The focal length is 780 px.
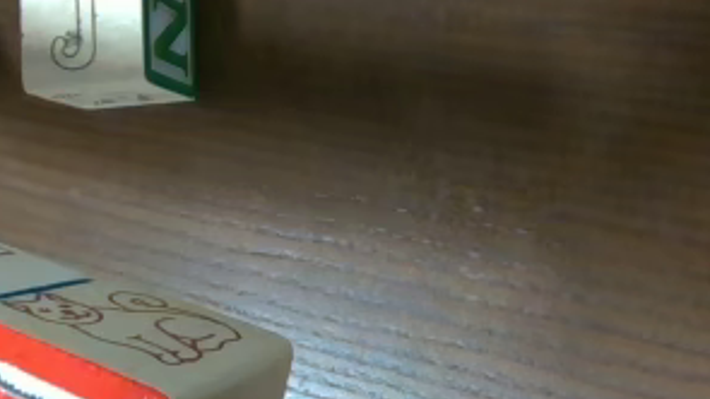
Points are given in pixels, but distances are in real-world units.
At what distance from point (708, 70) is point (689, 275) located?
1.63 inches

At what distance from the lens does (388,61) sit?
7.07 inches

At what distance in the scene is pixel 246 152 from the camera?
0.18 meters

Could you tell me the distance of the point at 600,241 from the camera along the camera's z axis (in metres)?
0.17

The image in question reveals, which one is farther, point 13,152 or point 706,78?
point 13,152

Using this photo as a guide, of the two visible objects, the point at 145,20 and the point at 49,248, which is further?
the point at 49,248

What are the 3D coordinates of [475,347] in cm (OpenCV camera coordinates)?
(2.6, 3.3, 17.5)

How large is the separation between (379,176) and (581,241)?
45mm

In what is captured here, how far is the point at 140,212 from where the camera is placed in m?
0.19

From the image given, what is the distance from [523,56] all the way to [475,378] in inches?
2.78

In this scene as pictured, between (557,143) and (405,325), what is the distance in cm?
5.1

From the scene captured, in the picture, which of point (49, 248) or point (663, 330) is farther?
point (49, 248)

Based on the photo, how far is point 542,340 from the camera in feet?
0.57

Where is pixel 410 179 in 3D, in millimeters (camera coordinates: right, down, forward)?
(12, -4, 178)

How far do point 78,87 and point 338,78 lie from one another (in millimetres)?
58

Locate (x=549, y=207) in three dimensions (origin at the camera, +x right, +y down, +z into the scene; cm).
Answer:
(4.1, 0.2, 17.3)

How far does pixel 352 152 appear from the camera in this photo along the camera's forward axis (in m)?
0.18

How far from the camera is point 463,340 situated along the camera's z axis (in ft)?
0.58

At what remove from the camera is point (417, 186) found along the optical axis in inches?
7.01

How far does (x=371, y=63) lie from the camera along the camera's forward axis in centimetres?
18.0
